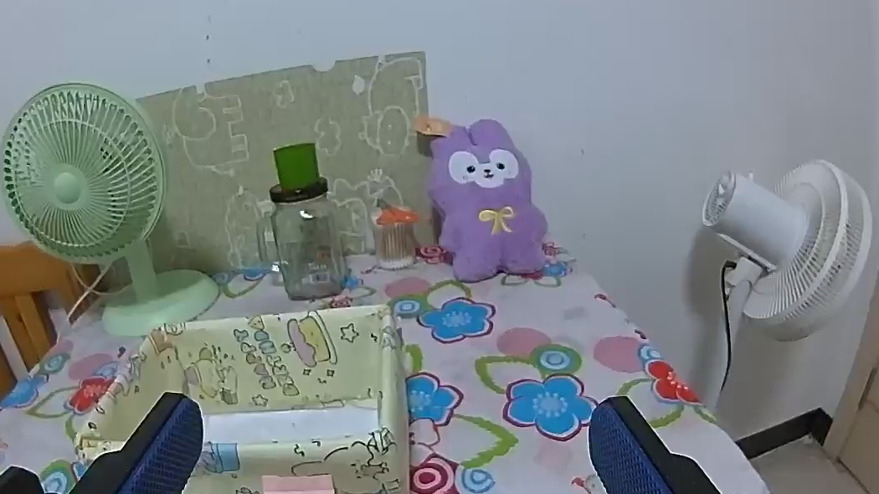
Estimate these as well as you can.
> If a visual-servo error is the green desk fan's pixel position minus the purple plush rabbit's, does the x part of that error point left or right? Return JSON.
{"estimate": "left"}
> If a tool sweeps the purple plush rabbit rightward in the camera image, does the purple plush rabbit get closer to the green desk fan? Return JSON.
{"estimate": "no"}
